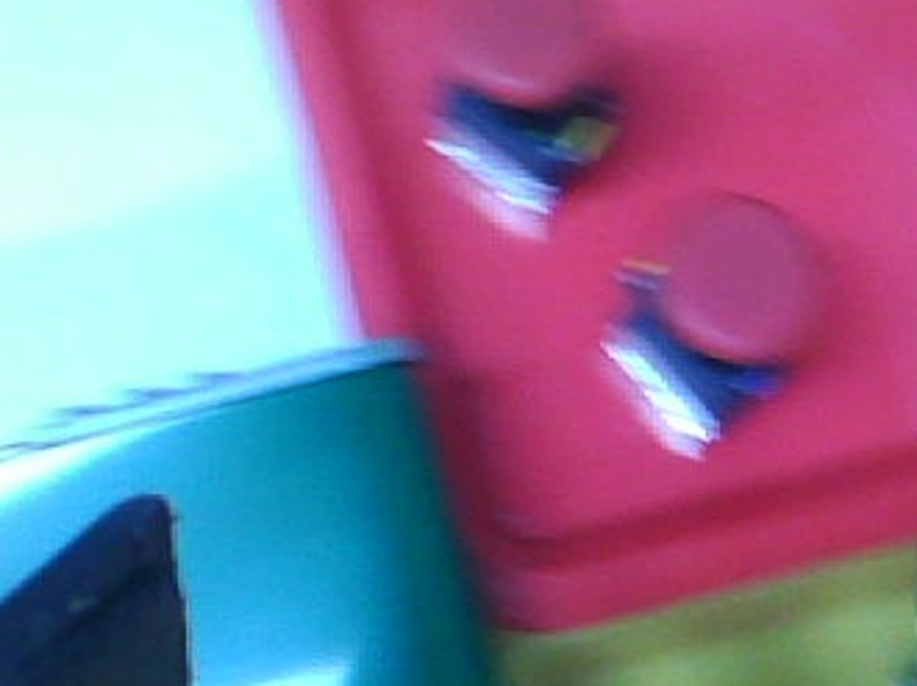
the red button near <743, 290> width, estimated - 1.3 inches
